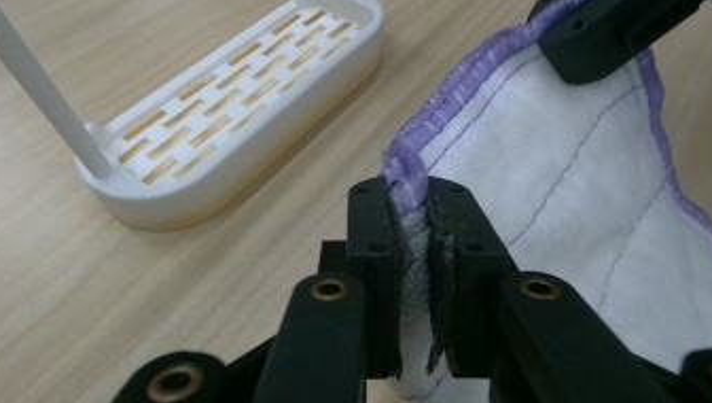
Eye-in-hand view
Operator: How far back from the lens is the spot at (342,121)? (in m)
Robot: 0.224 m
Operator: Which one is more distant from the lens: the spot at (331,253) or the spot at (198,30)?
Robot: the spot at (198,30)
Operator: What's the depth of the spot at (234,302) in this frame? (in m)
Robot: 0.175 m
